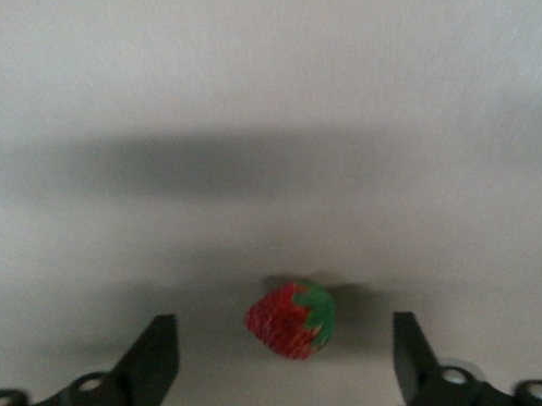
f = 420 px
The distance from the camera to the strawberry is 16.7 centimetres.
To grasp the strawberry, the gripper must open about 3.2 centimetres.
